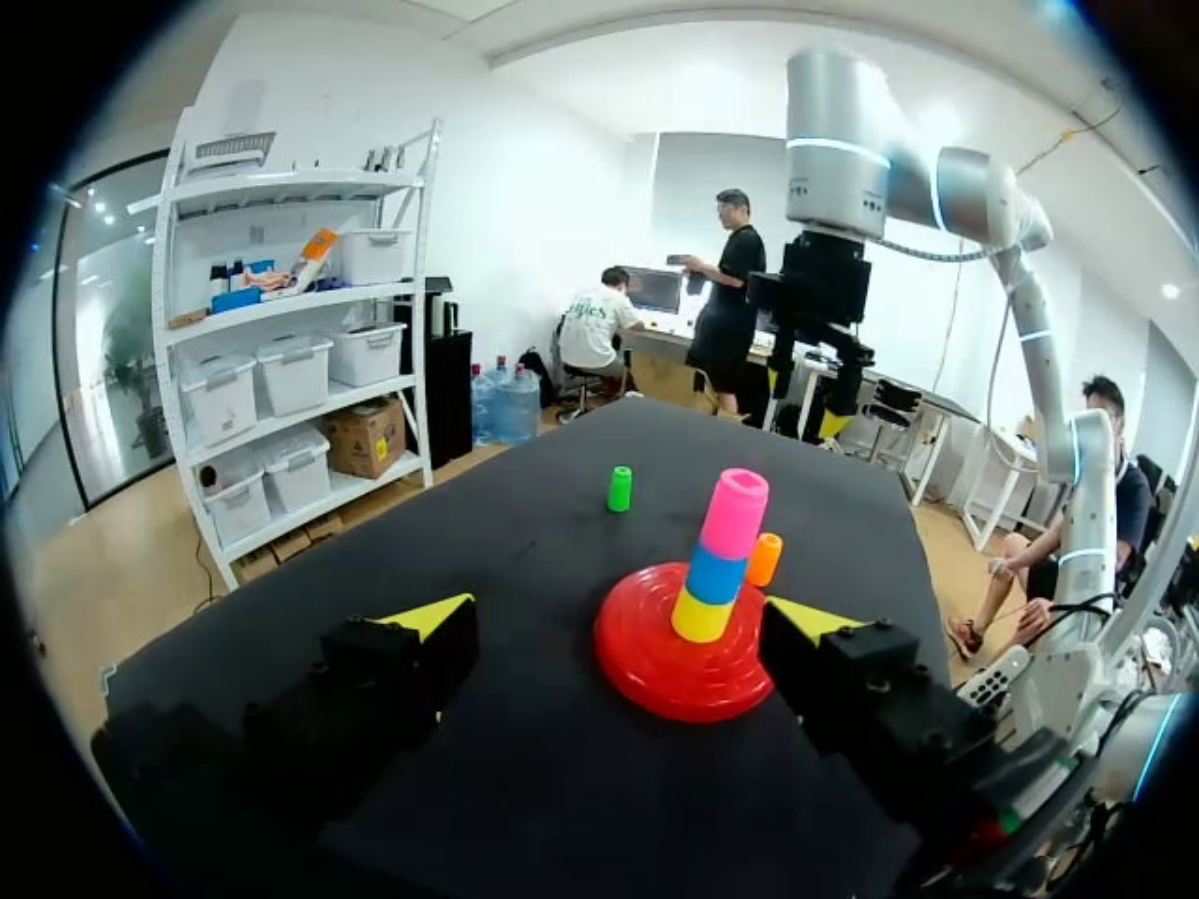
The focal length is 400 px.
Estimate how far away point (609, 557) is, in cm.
42.2
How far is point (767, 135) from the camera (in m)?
2.325
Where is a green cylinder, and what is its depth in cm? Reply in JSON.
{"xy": [622, 476], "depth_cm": 49.2}
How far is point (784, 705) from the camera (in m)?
0.259
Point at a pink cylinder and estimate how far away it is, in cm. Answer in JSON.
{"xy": [742, 491], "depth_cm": 24.1}
